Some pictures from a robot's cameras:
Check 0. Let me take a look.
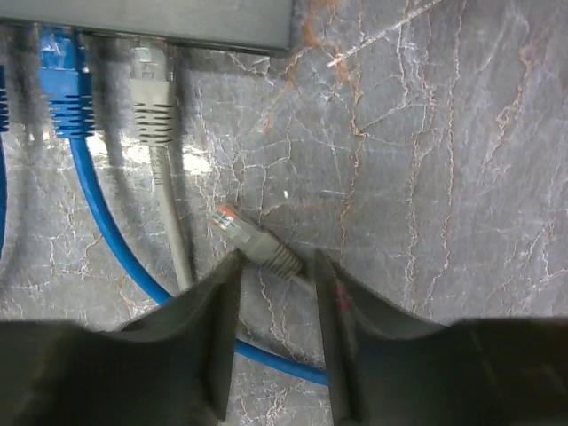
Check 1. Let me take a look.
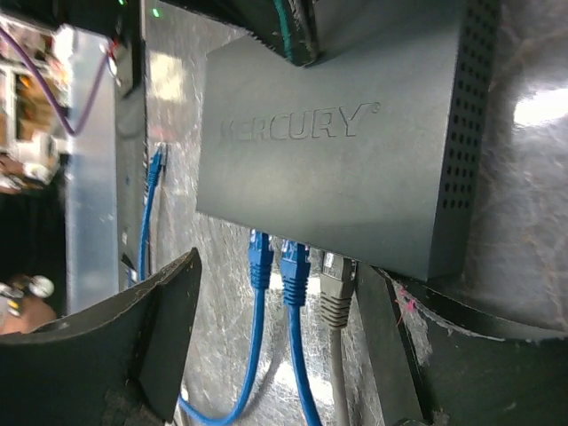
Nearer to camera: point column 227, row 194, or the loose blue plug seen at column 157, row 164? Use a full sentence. Comparing how far point column 227, row 194 and the loose blue plug seen at column 157, row 164 are from the camera, the nearer is point column 227, row 194.
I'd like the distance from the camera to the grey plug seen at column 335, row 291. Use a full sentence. In this image, the depth of the grey plug seen at column 335, row 291 is roughly 143 mm.
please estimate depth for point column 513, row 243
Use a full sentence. The range from the camera to point column 513, row 243 is 107 mm.
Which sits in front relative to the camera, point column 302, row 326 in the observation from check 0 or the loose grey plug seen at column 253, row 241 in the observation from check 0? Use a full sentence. Looking at point column 302, row 326 in the observation from check 0 and the loose grey plug seen at column 253, row 241 in the observation from check 0, what sits nearer the lens is the loose grey plug seen at column 253, row 241 in the observation from check 0.
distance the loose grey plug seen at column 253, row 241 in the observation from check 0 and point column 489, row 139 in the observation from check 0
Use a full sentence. Taking depth into account, the loose grey plug seen at column 253, row 241 in the observation from check 0 and point column 489, row 139 in the observation from check 0 are 105 mm apart.
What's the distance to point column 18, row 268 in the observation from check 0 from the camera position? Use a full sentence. By my estimate, point column 18, row 268 in the observation from check 0 is 151 mm from the camera.
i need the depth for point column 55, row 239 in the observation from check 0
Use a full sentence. Point column 55, row 239 in the observation from check 0 is at a depth of 147 mm.
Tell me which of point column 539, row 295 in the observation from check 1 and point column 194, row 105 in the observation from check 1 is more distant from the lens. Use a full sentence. Between point column 539, row 295 in the observation from check 1 and point column 194, row 105 in the observation from check 1, the greater distance from the camera belongs to point column 194, row 105 in the observation from check 1.
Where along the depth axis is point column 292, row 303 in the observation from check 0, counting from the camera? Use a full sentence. Measured from the camera, point column 292, row 303 in the observation from check 0 is 162 mm away.
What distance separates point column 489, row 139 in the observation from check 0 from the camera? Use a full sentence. Relative to the camera, point column 489, row 139 in the observation from check 0 sits at a depth of 140 mm.
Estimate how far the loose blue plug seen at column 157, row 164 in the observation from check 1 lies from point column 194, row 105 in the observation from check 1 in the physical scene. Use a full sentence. The straight-line distance between point column 194, row 105 in the observation from check 1 and the loose blue plug seen at column 157, row 164 in the observation from check 1 is 80 mm.
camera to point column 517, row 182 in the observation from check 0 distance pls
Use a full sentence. The camera depth at point column 517, row 182 in the observation from check 0 is 147 mm.
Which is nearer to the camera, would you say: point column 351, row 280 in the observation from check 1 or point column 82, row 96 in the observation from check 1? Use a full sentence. Between point column 351, row 280 in the observation from check 1 and point column 82, row 96 in the observation from check 1, the one that comes first in depth is point column 351, row 280 in the observation from check 1.
